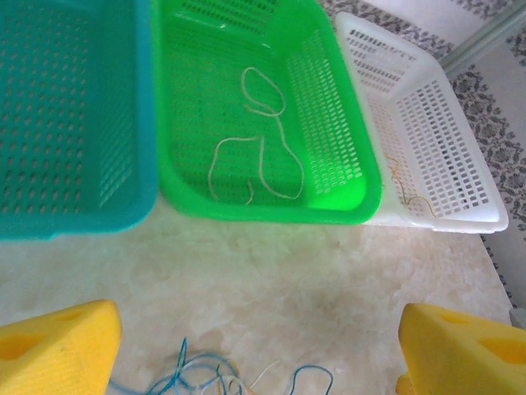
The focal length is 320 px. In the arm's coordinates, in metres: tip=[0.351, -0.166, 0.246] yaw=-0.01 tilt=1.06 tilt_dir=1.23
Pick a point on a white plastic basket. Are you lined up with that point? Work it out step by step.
White plastic basket: pixel (460, 222)
Where the gripper would land if lowered vertically: (119, 356)
Gap right in the image ~ 0.359 m
Gap up in the image ~ 0.162 m
Image right, in the arm's axes = (cos(yaw), sin(yaw)) = (cos(-0.01), sin(-0.01)) = (1.000, -0.010)
Image up, in the arm's axes = (-sin(yaw), cos(yaw)) = (0.010, 1.000)
Move = gap right * image right + gap up * image up = 0.359 * (1.000, -0.010) + 0.162 * (0.010, 1.000) = (0.361, 0.158) m
Target = tip + move = (0.351, -0.166) + (0.361, 0.158) = (0.712, -0.008) m
Length of the move = sqrt(0.361**2 + 0.158**2) = 0.394 m
Lined up (within 0.02 m)? 0.394 >= 0.02, so no
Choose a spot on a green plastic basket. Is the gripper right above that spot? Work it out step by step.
Green plastic basket: pixel (246, 210)
Where the gripper would land if lowered vertically: (119, 356)
Gap right in the image ~ 0.063 m
Gap up in the image ~ 0.110 m
Image right, in the arm's axes = (cos(yaw), sin(yaw)) = (cos(-0.01), sin(-0.01)) = (1.000, -0.010)
Image up, in the arm's axes = (-sin(yaw), cos(yaw)) = (0.010, 1.000)
Move = gap right * image right + gap up * image up = 0.063 * (1.000, -0.010) + 0.110 * (0.010, 1.000) = (0.064, 0.109) m
Target = tip + move = (0.351, -0.166) + (0.064, 0.109) = (0.415, -0.057) m
Length of the move = sqrt(0.064**2 + 0.109**2) = 0.126 m
Lined up (within 0.02 m)? 0.126 >= 0.02, so no
